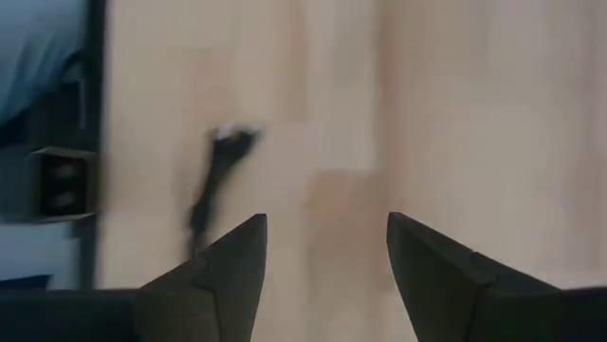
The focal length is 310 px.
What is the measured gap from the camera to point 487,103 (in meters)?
0.197

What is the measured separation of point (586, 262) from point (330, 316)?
0.162 m

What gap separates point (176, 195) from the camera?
8.51 inches

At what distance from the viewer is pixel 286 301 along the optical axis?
0.206 m

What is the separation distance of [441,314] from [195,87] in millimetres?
203

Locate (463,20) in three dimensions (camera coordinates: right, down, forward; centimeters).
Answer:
(10.7, -10.0, 20.0)

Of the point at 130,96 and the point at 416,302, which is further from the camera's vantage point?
the point at 130,96

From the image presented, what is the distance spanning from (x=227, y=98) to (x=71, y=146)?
0.111 metres

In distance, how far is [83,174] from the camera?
20.5cm

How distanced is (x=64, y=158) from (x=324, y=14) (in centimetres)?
19.3

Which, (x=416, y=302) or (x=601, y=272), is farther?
(x=601, y=272)

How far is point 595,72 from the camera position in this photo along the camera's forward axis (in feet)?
0.627

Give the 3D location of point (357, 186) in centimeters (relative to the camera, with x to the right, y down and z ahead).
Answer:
(3.7, 0.9, 20.3)

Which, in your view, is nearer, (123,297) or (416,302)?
(123,297)

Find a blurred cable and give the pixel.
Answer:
[213,185]

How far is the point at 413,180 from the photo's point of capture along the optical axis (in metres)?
0.200

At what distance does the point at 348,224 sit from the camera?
0.666 feet

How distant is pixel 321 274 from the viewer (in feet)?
0.669
